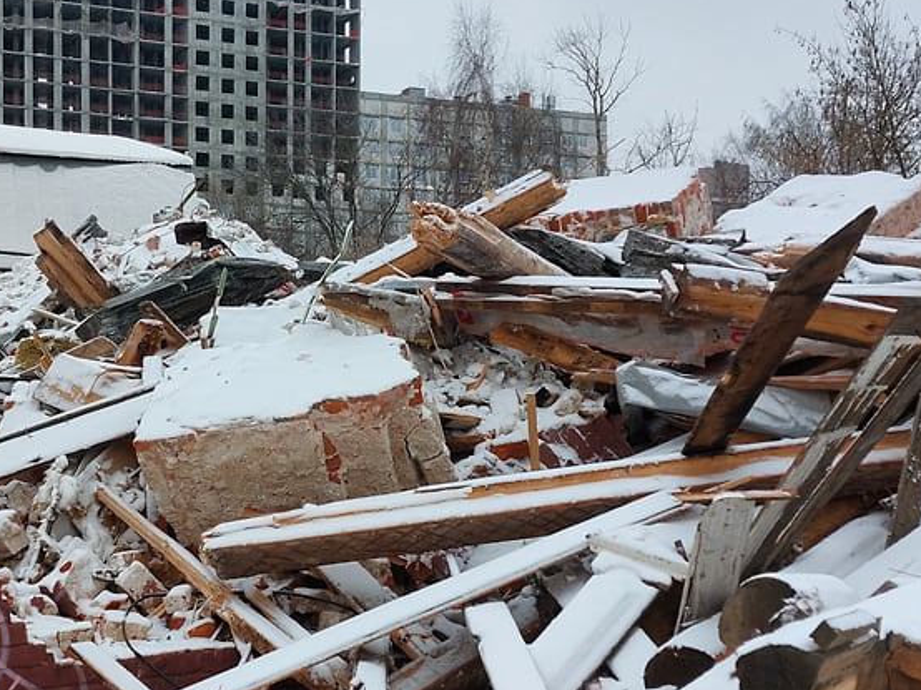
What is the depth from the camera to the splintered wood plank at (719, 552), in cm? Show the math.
Edges: (735, 491), (703, 620)
True size parallel to the image plane: about 35.4 cm
Size in pixels = sqrt((735 - 703)^2 + (620 - 491)^2) = 133 px
Focal length: about 1100 px
Distance from the camera = focal length * true size / size in pixels = 1100 * 35.4 / 133 = 292.8 cm
